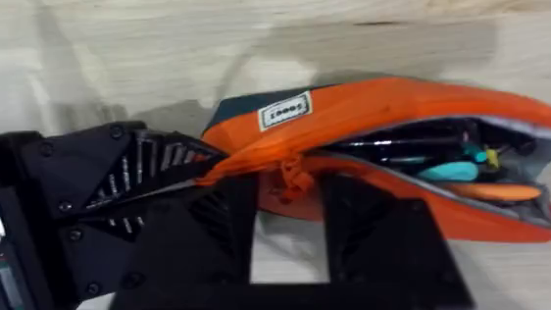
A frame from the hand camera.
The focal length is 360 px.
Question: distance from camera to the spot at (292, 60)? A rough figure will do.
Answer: 26 cm or so.

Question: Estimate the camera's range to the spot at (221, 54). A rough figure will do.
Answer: It's 27 cm away.

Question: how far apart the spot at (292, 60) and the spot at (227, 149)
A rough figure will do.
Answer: 9 cm or so.

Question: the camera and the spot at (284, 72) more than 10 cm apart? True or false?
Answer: True

